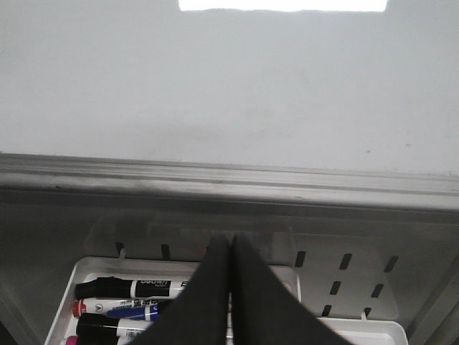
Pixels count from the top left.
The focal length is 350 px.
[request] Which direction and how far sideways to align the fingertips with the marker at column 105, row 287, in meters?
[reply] About 0.108 m left.
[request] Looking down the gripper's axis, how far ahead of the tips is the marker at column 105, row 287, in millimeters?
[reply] Around 153 mm to go.
